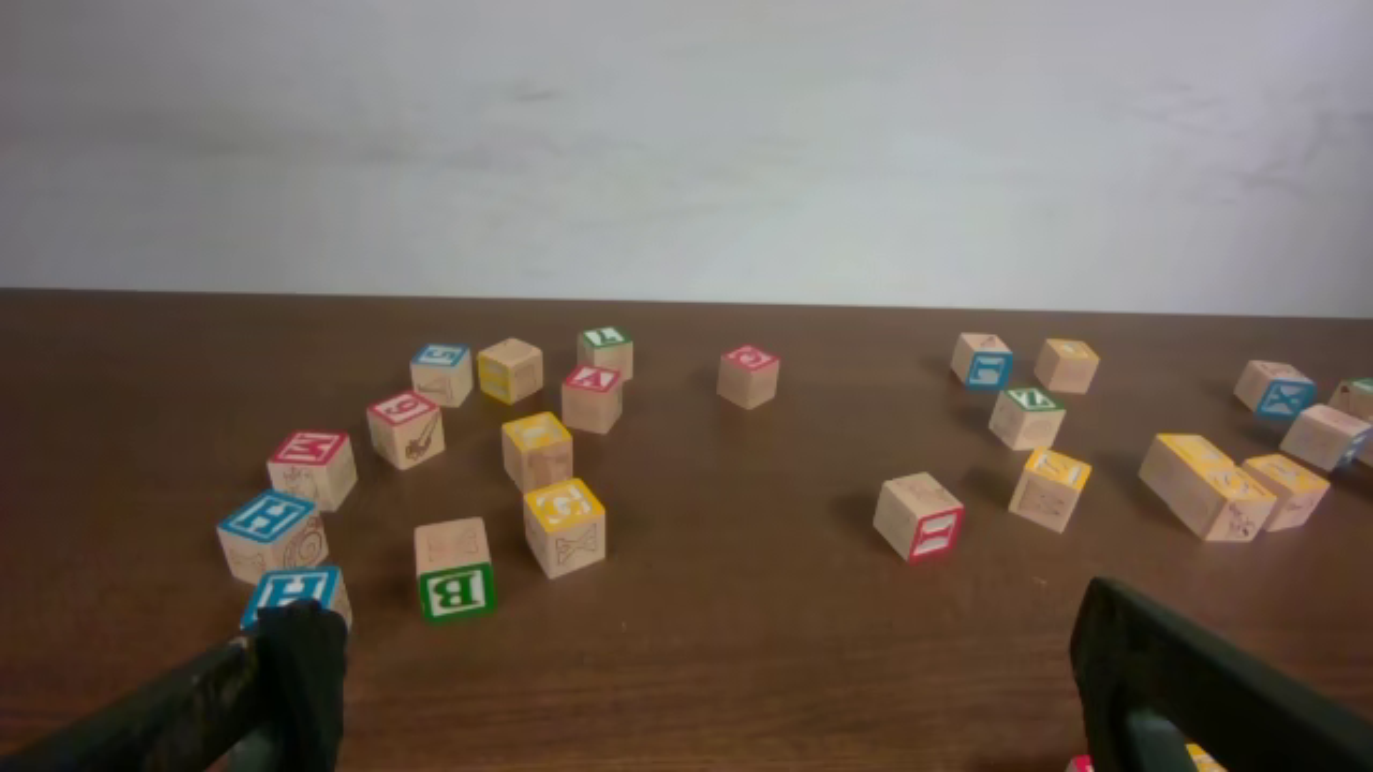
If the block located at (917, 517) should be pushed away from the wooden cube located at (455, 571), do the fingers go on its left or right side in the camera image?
left
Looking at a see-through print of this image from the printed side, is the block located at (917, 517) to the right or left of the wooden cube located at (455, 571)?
right
